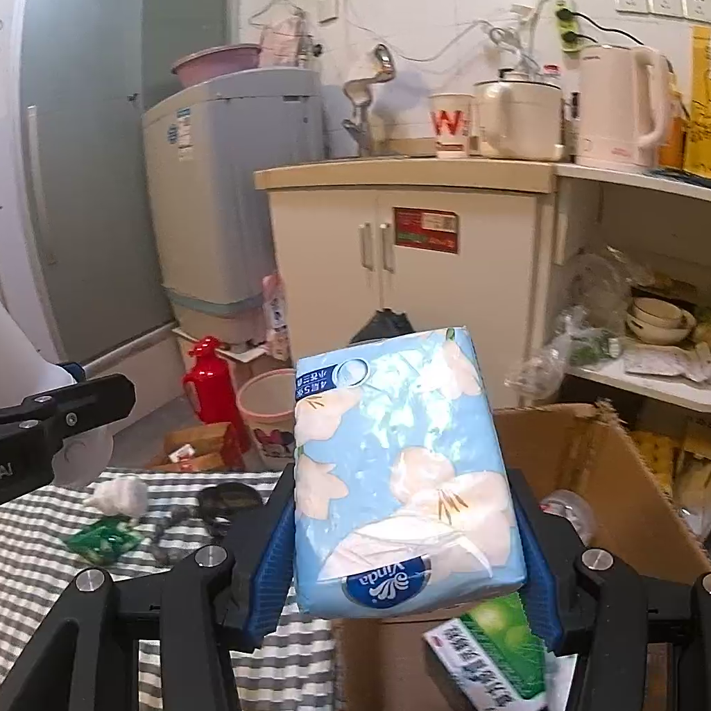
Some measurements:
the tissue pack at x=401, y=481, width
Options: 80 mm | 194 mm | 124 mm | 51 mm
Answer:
51 mm
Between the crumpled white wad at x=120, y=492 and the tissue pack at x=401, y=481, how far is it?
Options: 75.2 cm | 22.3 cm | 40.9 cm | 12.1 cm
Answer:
40.9 cm
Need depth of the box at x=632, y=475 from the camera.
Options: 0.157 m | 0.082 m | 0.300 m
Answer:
0.300 m
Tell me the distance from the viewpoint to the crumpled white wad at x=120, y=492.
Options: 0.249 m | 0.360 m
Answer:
0.360 m
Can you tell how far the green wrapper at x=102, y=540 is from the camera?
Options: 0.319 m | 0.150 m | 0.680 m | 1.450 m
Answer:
0.319 m
